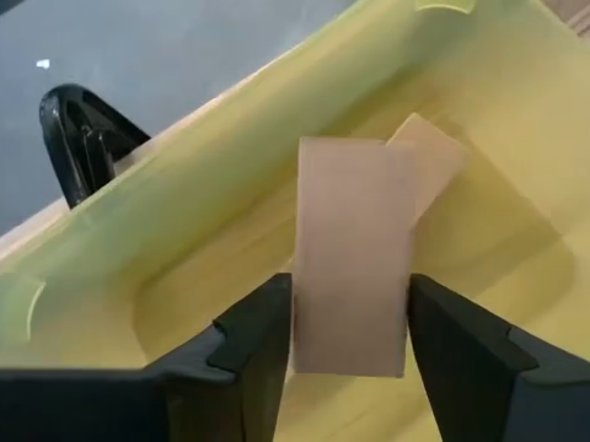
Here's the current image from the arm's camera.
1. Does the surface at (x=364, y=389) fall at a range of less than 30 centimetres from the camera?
yes
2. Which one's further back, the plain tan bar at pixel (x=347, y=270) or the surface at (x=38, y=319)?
the surface at (x=38, y=319)
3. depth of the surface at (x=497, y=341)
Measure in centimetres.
6.6 centimetres
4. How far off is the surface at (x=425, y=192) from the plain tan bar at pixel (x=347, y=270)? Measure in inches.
2.6 inches
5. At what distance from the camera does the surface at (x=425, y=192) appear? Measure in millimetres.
151 millimetres
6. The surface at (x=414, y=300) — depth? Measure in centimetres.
9.5 centimetres
